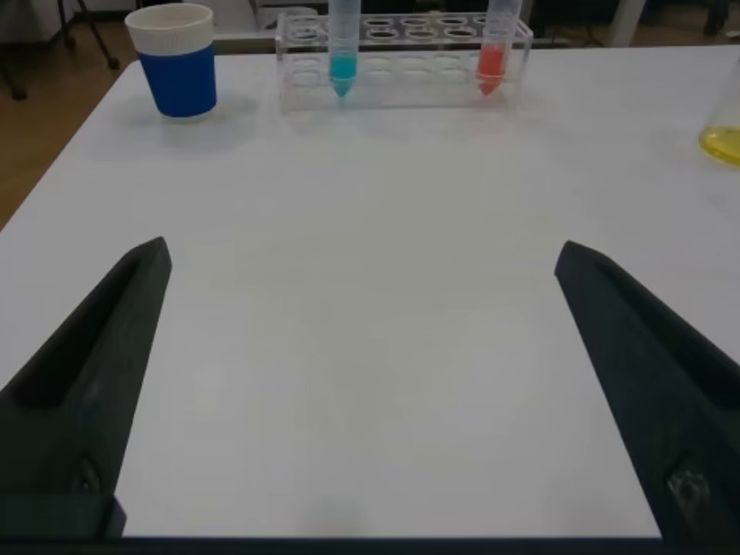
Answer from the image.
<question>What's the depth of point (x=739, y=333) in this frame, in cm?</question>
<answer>Approx. 31.0 centimeters</answer>
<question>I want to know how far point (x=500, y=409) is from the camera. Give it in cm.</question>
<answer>Approx. 26.3 centimeters</answer>
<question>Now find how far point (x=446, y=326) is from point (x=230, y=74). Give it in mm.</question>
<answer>Approx. 423 millimeters</answer>
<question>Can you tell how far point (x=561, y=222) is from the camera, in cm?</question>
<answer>Approx. 38.0 centimeters</answer>
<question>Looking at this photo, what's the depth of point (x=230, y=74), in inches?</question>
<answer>Approx. 22.1 inches</answer>
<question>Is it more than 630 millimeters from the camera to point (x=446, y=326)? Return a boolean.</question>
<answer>False</answer>
